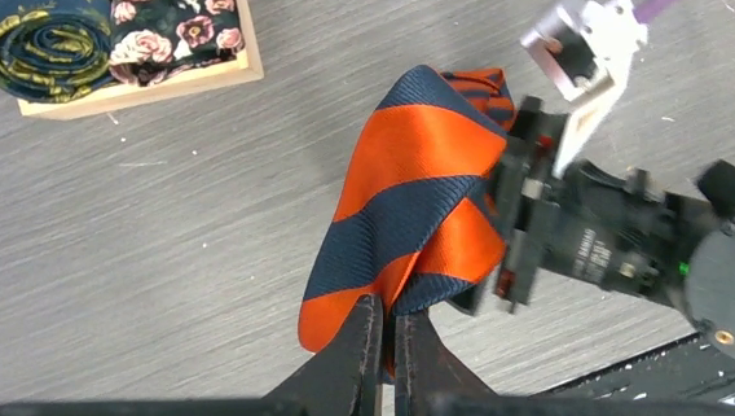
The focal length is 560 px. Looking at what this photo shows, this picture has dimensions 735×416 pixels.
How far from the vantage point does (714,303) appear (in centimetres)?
18.8

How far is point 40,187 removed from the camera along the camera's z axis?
450 mm

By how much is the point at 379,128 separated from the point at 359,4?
0.31 m

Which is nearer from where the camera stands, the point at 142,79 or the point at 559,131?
the point at 559,131

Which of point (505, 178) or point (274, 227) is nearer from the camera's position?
point (505, 178)

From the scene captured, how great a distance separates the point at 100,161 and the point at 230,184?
103 mm

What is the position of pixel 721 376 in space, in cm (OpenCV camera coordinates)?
(30.0, 14.2, 44.9)

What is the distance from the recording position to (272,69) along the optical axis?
43.8 centimetres

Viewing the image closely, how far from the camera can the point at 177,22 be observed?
1.175ft

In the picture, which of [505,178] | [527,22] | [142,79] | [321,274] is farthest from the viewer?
[527,22]

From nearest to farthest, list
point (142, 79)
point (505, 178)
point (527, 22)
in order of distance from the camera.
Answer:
point (505, 178) < point (142, 79) < point (527, 22)

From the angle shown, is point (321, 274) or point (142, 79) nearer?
point (321, 274)

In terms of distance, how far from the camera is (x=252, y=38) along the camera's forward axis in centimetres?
42.1

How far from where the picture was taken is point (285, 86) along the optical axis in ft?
1.44

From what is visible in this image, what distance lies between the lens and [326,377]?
87 mm

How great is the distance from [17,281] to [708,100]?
57.0cm

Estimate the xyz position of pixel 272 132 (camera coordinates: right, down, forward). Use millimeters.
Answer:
(-73, -58, 442)

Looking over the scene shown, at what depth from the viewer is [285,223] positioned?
44.8 cm

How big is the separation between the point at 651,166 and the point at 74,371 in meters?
0.50

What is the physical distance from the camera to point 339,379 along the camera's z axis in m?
0.09

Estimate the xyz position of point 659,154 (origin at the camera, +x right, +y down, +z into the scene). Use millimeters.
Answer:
(233, -42, 436)

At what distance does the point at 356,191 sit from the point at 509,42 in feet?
1.06

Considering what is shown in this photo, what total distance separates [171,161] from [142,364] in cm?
16.9
